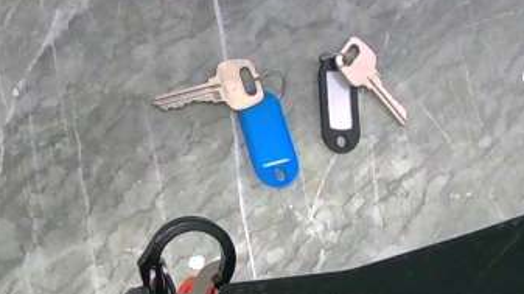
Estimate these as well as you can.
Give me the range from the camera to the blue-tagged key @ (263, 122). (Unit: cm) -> approximately 29.1 centimetres
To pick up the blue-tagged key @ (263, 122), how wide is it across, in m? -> approximately 0.022 metres
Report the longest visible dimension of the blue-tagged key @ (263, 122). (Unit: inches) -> approximately 1.6 inches
